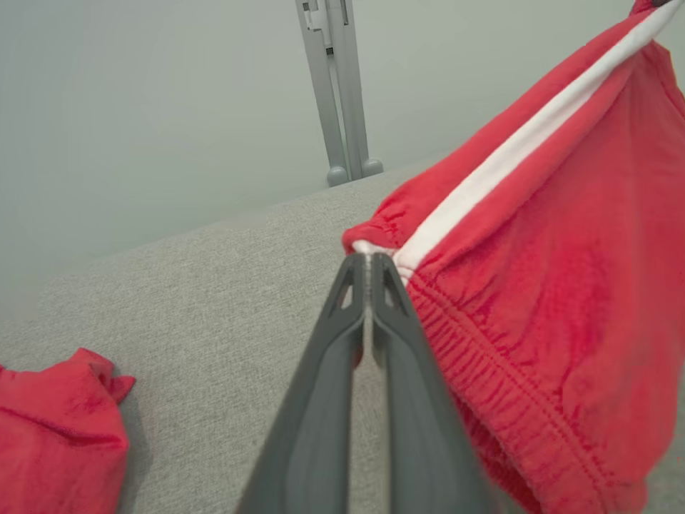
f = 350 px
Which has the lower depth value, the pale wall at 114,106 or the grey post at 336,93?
The pale wall, I think.
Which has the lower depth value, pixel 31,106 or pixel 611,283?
Pixel 611,283, I think.
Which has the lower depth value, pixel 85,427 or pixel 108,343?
Pixel 85,427, I think.
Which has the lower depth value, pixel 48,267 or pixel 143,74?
Pixel 143,74, I think.
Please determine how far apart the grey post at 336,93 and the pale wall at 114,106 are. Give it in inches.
roughly 13.1 inches
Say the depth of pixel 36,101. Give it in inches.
About 18.1 inches from the camera.
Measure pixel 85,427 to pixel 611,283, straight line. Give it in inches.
They're about 9.5 inches apart.
